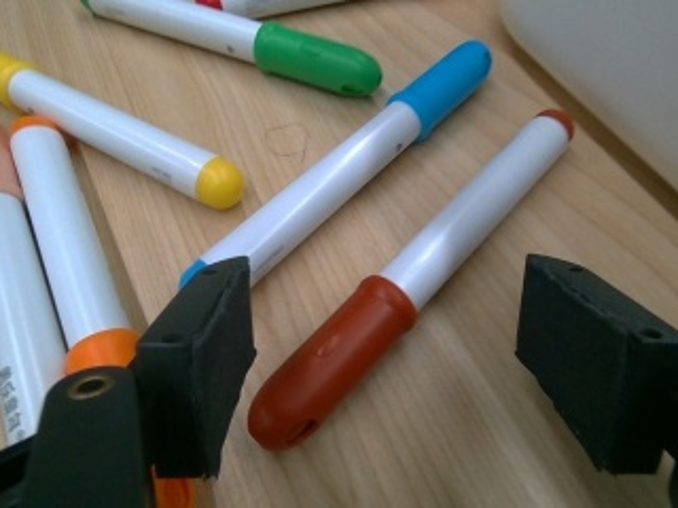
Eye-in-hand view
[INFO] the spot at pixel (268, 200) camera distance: 0.146m
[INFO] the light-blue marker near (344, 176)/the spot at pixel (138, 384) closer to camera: the spot at pixel (138, 384)
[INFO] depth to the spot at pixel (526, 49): 0.172m
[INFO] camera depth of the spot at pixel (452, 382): 0.117m
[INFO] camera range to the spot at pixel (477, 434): 0.110m
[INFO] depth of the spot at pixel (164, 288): 0.130m
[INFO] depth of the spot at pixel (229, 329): 0.077m
